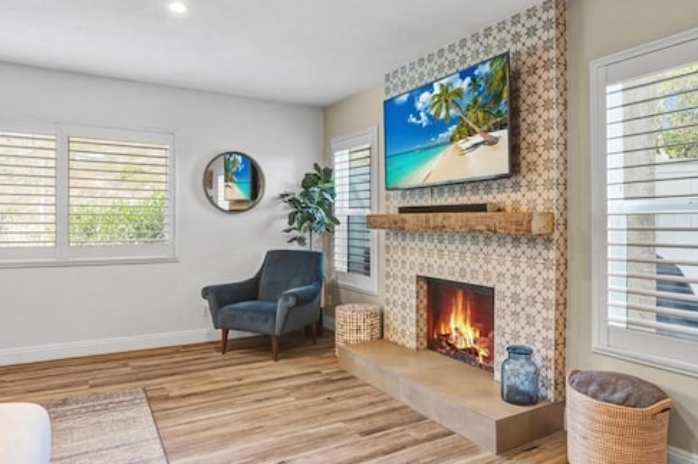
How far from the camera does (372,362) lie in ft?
11.6

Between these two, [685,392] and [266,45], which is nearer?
[685,392]

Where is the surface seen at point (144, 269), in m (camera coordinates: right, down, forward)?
(-1.92, 0.35, 4.59)

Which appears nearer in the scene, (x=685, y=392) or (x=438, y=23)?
(x=685, y=392)

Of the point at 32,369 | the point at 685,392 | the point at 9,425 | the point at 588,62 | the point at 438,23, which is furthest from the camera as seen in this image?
the point at 32,369

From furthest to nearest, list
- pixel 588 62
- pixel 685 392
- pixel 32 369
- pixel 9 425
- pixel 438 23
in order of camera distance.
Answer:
pixel 32 369
pixel 438 23
pixel 588 62
pixel 685 392
pixel 9 425

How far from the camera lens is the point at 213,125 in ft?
16.1

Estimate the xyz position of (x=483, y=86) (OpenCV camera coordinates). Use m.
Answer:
(0.85, -0.91, 3.01)

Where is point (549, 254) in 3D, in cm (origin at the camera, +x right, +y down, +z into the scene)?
(115, 13, 273)

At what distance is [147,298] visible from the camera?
4.60m

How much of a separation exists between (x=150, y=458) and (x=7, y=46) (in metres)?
3.17

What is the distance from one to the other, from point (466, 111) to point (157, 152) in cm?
300

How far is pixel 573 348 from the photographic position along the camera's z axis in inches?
107

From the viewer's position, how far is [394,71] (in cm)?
408

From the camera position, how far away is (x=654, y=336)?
7.62ft

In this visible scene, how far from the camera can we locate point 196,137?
483 cm

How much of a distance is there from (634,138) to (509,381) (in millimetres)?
1456

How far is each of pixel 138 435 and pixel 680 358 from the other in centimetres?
284

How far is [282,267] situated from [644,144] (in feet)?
11.0

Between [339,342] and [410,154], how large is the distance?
1.71 meters

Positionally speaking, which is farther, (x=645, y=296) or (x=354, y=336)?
(x=354, y=336)

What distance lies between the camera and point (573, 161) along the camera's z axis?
2692 millimetres

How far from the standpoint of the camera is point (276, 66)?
4028 millimetres
